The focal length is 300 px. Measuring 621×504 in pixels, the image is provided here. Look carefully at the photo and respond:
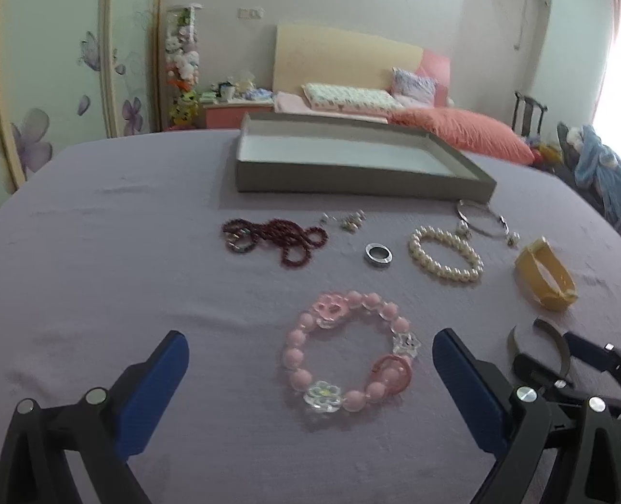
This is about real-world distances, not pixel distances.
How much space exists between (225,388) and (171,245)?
0.131 metres

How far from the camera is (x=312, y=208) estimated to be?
287 millimetres

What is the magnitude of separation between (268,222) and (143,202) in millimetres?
140

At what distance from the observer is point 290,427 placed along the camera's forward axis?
0.427 feet

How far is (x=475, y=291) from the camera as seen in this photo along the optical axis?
22.1 cm

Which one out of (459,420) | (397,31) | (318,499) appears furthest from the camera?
(397,31)

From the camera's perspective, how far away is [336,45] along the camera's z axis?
1.814 meters

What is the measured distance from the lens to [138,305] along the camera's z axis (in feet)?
0.572

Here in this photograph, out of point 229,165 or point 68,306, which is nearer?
point 68,306

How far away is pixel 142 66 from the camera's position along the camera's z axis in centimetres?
141.4

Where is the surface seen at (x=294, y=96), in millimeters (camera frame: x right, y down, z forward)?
(-113, -1119, 1928)

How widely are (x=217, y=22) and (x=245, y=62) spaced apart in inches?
15.99

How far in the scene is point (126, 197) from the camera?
0.271 metres

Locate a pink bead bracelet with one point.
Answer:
[346, 351]

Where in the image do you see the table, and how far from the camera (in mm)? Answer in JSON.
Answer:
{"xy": [96, 274], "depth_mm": 187}

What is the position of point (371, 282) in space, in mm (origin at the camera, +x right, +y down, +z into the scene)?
(45, 23, 217)

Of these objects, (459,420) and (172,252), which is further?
(172,252)

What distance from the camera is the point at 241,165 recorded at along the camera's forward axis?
0.277 m

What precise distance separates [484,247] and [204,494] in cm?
31.4
